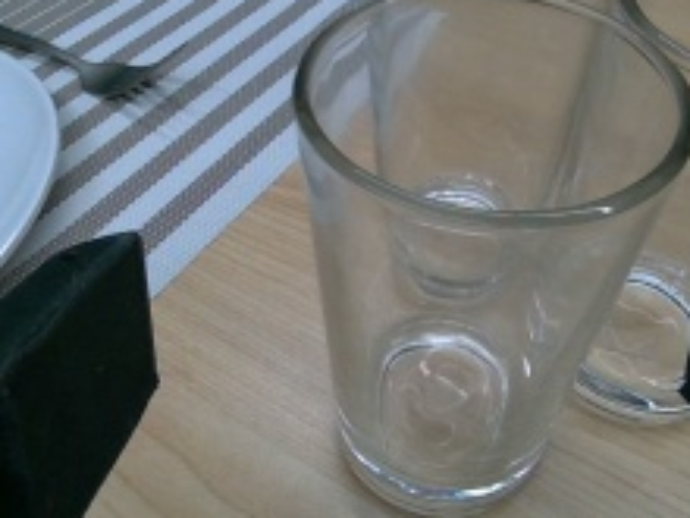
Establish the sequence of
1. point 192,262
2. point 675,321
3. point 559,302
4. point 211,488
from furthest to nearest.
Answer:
point 192,262, point 211,488, point 675,321, point 559,302

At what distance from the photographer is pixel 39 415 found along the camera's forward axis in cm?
7.0

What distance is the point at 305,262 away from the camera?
228 mm

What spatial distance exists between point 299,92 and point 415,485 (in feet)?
0.329

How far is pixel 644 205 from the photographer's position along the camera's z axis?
9.0cm

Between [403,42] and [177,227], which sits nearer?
[403,42]

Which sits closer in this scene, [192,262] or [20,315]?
[20,315]

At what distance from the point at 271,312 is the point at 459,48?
0.109 metres

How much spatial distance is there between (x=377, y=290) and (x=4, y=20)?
31.3 cm

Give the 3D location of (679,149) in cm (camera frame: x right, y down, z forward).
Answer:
(4.7, -1.5, 9.4)

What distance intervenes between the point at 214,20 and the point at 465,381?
10.40 inches

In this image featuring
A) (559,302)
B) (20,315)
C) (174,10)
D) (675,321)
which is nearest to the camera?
(20,315)

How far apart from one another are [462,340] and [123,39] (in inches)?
10.66

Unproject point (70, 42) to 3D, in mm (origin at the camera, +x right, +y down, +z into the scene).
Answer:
(-130, -103, 323)

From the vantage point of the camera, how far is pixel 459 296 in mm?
103

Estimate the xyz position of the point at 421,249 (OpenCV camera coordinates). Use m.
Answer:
(0.011, -0.001, 0.096)

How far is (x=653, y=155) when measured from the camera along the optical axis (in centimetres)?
10.5

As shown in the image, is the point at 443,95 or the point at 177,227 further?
the point at 177,227

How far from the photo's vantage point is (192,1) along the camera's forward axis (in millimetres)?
344

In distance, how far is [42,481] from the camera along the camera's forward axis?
0.232ft

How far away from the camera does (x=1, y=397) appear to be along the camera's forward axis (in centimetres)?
6.4

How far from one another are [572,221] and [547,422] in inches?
2.87

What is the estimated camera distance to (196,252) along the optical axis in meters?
0.233
